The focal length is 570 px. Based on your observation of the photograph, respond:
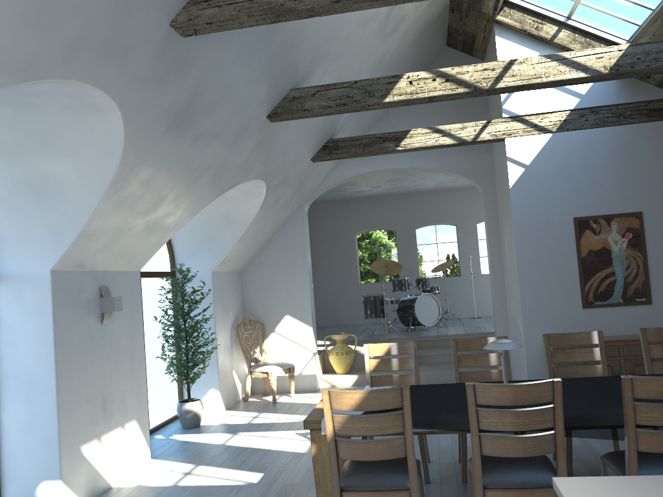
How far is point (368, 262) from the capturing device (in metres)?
13.5

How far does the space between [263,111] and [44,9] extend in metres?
2.63

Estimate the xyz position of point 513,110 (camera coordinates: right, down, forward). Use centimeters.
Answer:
(214, -162, 676)

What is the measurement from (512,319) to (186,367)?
413 cm

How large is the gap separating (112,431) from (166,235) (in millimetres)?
1792

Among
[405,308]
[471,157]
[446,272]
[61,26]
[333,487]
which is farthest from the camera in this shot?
[446,272]

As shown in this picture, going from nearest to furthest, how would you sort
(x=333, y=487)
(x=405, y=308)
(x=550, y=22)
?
(x=333, y=487) < (x=550, y=22) < (x=405, y=308)

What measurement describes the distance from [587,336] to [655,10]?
341cm

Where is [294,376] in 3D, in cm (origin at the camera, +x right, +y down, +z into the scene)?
(-51, 179, 803)

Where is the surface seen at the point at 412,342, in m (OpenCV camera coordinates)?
(0.69, 0.81, 4.91)

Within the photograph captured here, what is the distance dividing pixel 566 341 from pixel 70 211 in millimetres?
4000

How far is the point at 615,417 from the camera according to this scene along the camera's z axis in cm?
317

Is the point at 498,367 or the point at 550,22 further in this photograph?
the point at 498,367

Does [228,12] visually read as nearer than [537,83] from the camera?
Yes

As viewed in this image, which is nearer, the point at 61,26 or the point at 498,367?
the point at 61,26

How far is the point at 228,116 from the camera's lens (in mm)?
4642

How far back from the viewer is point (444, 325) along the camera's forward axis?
37.8 ft

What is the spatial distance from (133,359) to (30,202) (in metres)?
1.81

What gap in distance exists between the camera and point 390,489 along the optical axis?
3056mm

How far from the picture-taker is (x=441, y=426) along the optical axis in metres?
3.32

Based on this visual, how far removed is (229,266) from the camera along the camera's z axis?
25.9 feet

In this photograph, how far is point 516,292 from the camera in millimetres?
6862

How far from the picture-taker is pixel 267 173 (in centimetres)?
632
